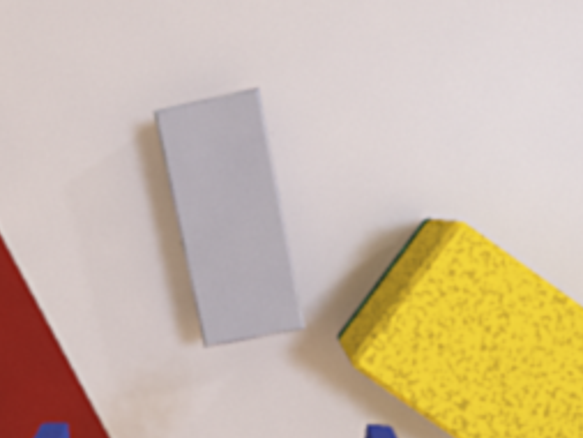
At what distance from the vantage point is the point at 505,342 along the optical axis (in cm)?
19.4

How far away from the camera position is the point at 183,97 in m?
0.225

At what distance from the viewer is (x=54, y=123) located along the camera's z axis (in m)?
0.223

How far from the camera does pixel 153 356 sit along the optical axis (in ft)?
0.743

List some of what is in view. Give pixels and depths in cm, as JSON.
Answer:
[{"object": "block", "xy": [231, 217], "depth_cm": 20.6}, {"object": "sponge", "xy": [503, 360], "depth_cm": 19.4}]
